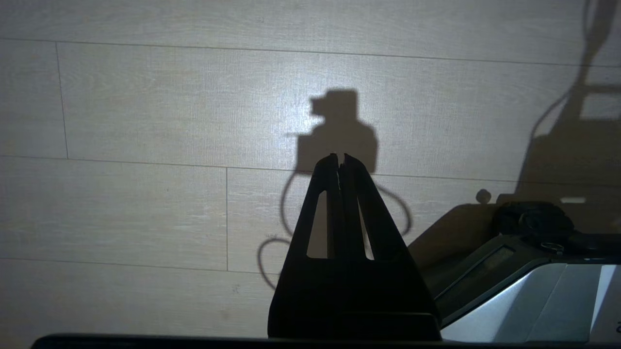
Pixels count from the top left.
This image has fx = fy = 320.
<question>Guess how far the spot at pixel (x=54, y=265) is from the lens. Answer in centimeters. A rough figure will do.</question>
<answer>60 centimeters</answer>
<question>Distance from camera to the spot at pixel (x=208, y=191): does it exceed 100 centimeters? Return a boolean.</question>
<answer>False</answer>
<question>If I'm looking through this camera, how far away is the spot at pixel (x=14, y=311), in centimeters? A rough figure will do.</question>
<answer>62 centimeters</answer>
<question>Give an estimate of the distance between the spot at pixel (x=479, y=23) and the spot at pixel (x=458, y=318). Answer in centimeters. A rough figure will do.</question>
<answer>44 centimeters</answer>
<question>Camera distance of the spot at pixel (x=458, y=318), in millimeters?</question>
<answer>338 millimeters</answer>
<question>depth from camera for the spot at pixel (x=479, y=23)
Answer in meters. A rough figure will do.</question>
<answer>0.50 meters</answer>
